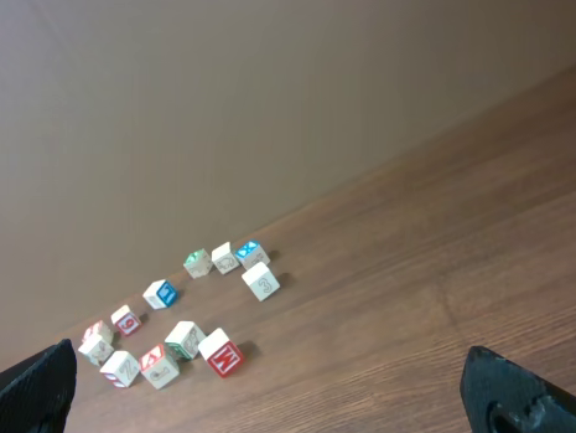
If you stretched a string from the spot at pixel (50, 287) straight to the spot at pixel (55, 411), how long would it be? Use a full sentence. A string stretched from the spot at pixel (50, 287) to the spot at pixel (55, 411) would measure 70.4 cm.
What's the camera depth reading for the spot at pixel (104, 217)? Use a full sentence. The range from the camera to the spot at pixel (104, 217) is 63.0 cm.
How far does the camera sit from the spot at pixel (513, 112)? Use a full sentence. The spot at pixel (513, 112) appears at a camera distance of 52.4 cm.
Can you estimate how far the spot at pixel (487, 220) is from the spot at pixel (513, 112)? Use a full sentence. A straight line from the spot at pixel (513, 112) to the spot at pixel (487, 220) would be 22.1 cm long.
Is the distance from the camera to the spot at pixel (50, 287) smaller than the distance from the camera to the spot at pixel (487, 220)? No.
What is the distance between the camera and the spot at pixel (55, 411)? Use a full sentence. The distance from the camera to the spot at pixel (55, 411) is 8.4 cm.
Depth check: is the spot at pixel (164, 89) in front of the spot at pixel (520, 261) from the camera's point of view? No.
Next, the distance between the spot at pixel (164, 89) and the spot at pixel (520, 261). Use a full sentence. Between the spot at pixel (164, 89) and the spot at pixel (520, 261), the distance is 47.4 cm.
